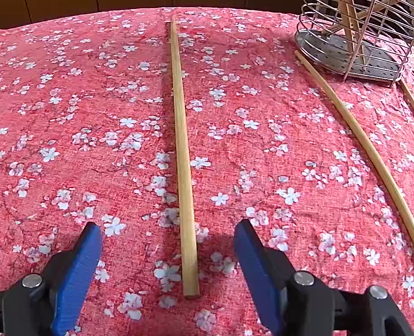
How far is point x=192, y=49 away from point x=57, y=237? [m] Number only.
0.188

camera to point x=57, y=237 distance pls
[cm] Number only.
11.4

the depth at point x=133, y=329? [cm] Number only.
9.5

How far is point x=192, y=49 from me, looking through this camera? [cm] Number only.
22.3

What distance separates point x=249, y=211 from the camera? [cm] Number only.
13.6

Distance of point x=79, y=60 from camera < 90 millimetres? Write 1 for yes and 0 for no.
0

